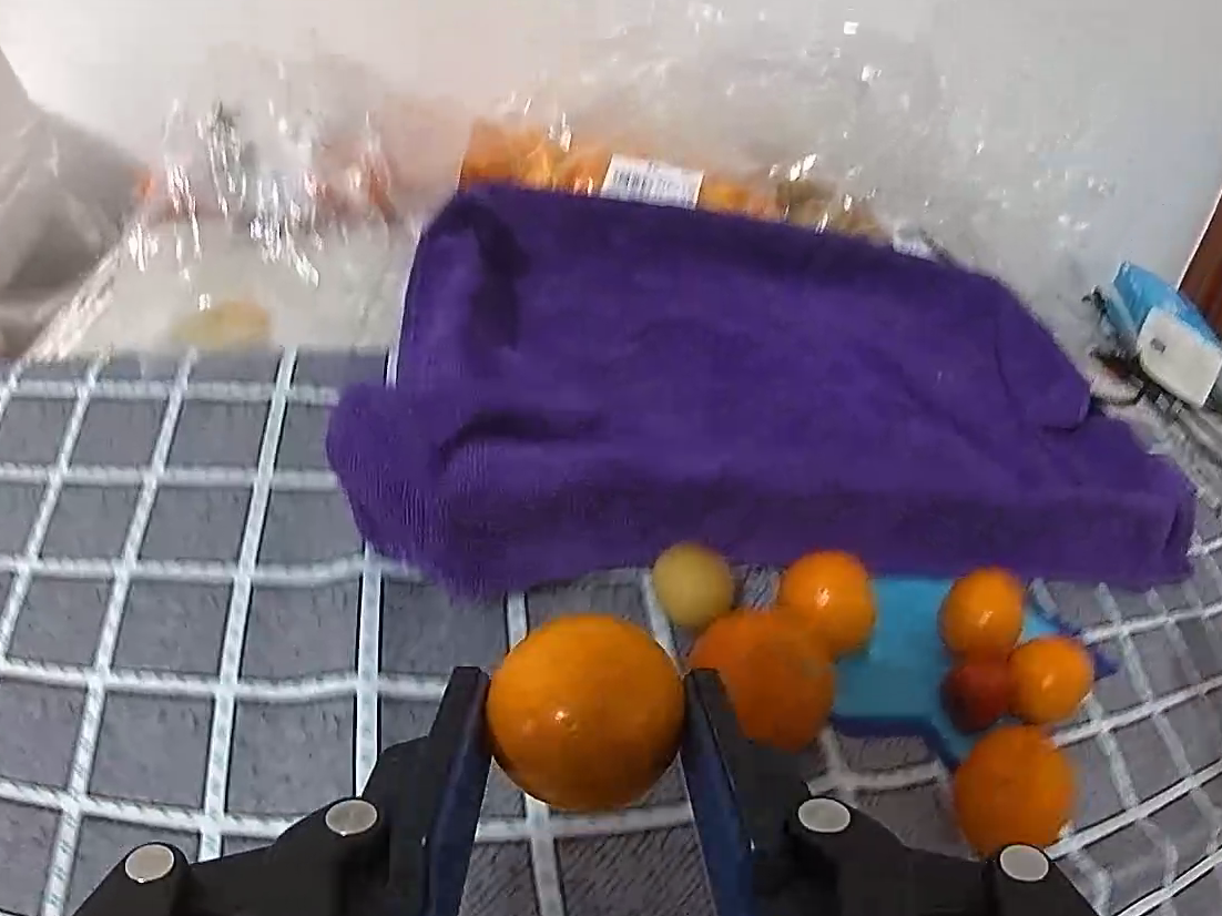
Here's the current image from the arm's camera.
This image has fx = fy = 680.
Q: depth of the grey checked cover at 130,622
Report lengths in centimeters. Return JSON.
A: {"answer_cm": 16.9}
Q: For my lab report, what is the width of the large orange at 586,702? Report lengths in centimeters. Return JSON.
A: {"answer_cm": 3.1}
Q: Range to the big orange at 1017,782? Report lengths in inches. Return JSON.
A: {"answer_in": 5.8}
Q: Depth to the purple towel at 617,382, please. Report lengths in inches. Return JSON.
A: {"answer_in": 10.5}
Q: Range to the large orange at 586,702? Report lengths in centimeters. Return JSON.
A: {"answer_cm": 10.0}
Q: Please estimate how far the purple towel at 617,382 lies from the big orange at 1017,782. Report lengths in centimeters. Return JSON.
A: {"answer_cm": 20.2}
